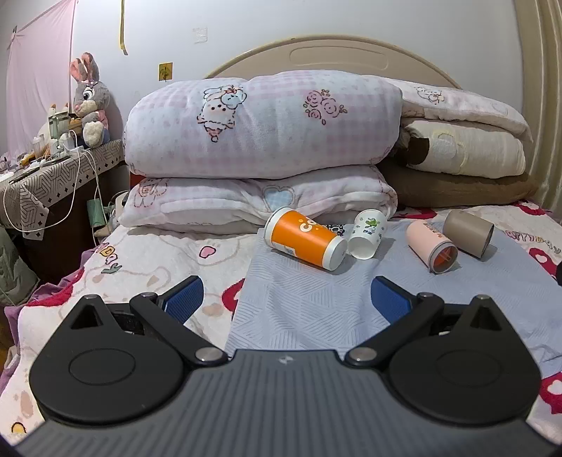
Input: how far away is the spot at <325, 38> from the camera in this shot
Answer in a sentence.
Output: It's about 87.4 cm away.
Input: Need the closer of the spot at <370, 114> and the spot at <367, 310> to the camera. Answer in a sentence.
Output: The spot at <367, 310> is closer.
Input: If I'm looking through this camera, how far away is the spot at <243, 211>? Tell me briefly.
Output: Somewhere near 56.6 cm.
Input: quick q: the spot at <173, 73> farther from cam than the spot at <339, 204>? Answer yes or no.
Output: Yes.
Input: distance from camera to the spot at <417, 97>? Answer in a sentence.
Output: It's 59.7 cm away.
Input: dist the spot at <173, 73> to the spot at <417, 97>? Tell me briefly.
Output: Somewhere around 105.0 cm.
